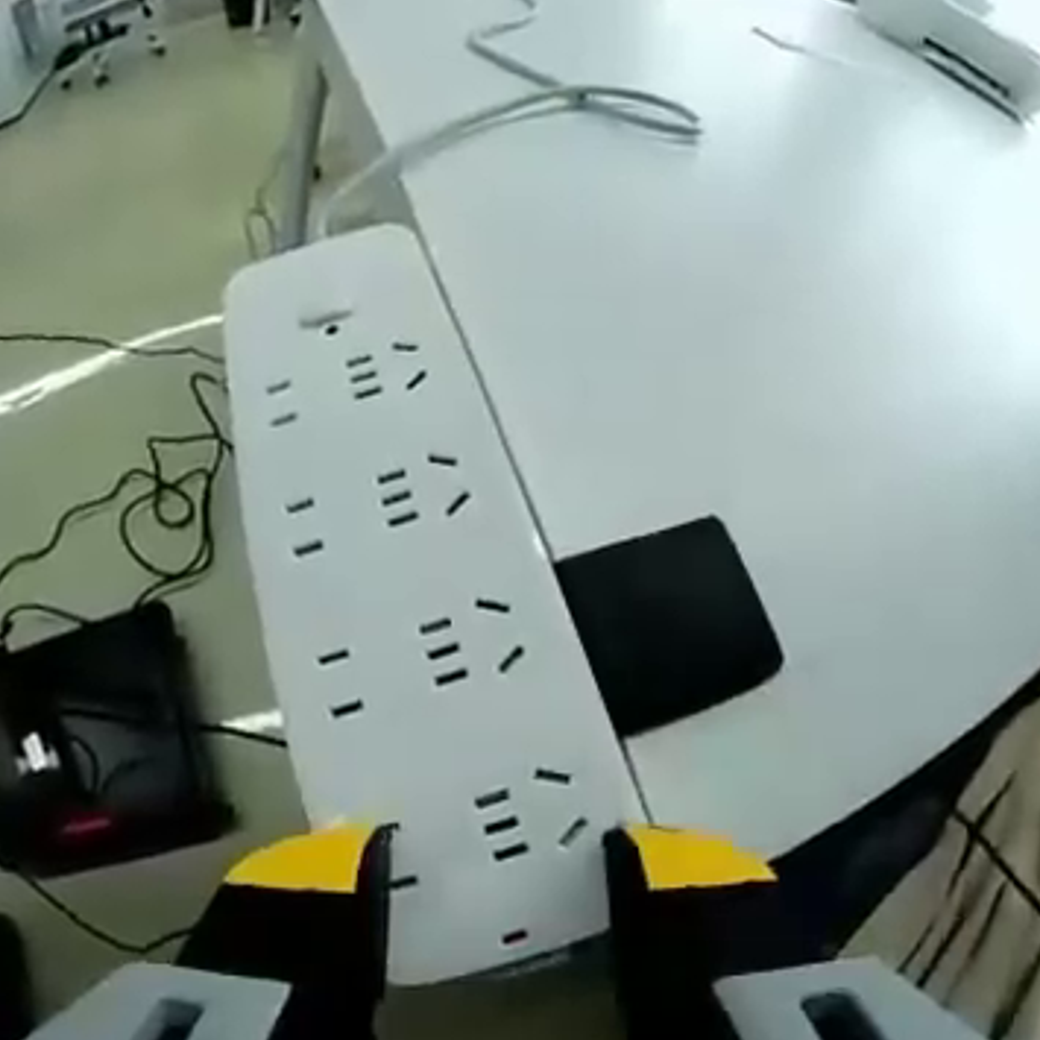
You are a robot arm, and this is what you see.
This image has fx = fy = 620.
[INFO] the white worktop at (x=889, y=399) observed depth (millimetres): 206
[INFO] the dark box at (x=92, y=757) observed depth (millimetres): 734
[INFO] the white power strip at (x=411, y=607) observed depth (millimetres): 146
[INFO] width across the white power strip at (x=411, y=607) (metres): 0.074
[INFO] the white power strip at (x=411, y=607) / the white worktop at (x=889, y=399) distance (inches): 8.0
